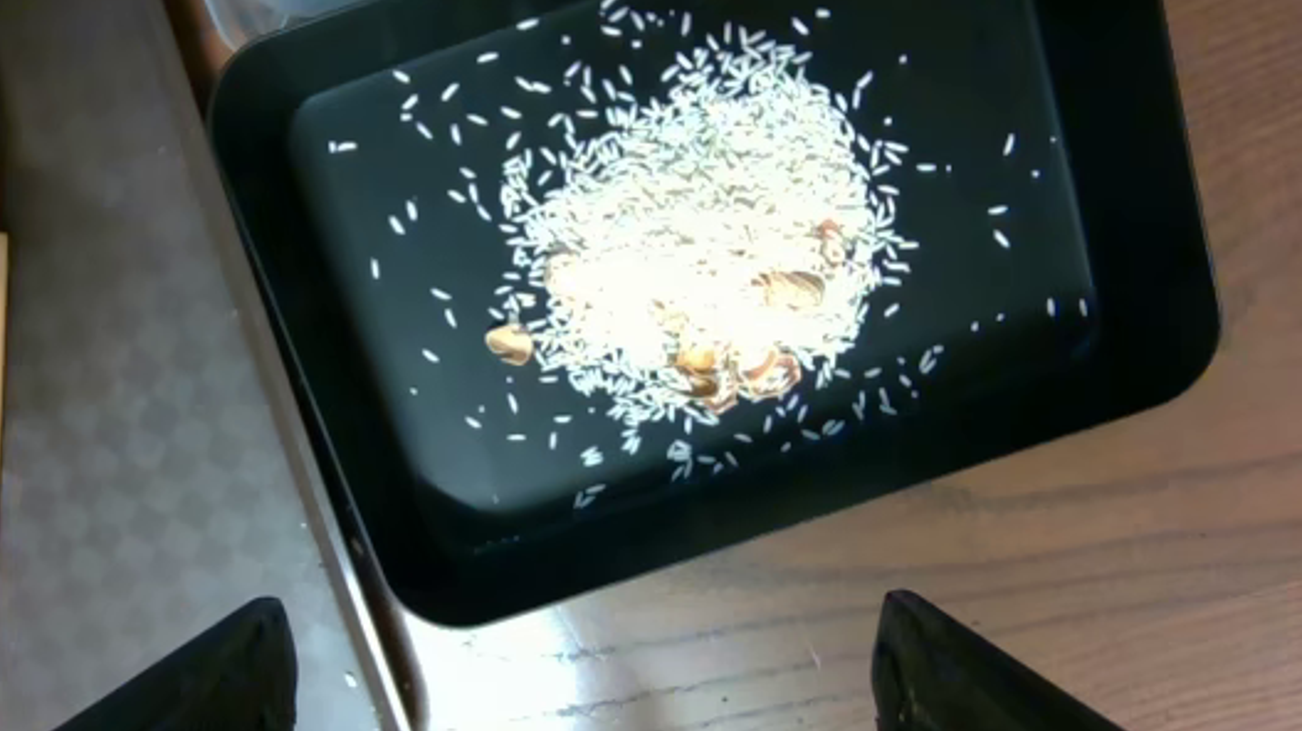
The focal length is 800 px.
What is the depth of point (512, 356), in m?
0.28
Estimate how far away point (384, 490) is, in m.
0.27
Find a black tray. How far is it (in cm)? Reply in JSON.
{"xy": [1016, 16], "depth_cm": 26.5}
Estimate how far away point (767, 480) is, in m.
0.29
